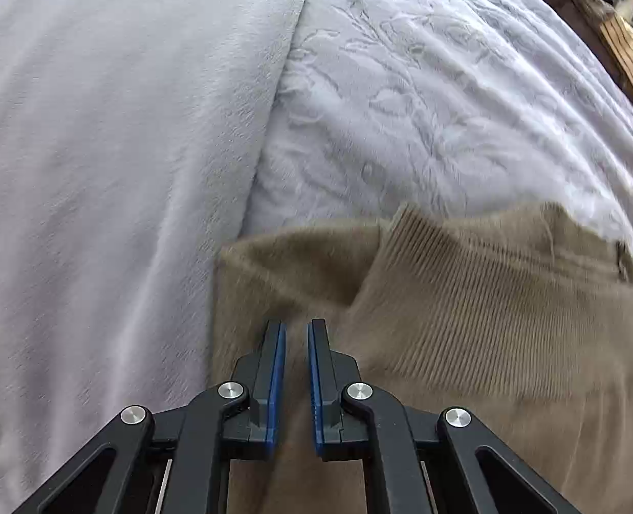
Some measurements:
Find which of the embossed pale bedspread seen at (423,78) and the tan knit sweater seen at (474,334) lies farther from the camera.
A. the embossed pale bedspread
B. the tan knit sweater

A

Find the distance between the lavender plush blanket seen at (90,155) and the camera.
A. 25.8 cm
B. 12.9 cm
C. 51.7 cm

B

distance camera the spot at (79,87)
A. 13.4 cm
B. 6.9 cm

A

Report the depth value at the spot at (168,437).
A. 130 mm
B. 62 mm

B

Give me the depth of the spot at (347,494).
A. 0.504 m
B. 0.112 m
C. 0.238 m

B

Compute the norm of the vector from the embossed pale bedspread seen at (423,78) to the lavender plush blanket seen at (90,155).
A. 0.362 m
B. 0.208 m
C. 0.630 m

B

